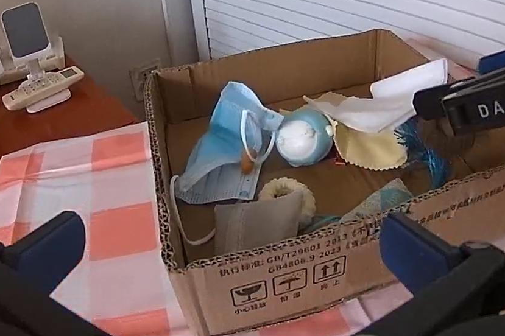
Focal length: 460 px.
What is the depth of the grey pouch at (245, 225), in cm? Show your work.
Real size ≈ 5.8 cm
Edge pixels: (215, 231), (299, 215)
Size in the image = √((299 − 215)² + (231 − 215)²) = 86 px
Distance from the camera = focal length × real size ÷ size in the image = 460 × 5.8 ÷ 86 = 31.0 cm
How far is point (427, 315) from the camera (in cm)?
6.5
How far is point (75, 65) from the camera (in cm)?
76.5
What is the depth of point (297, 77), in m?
0.461
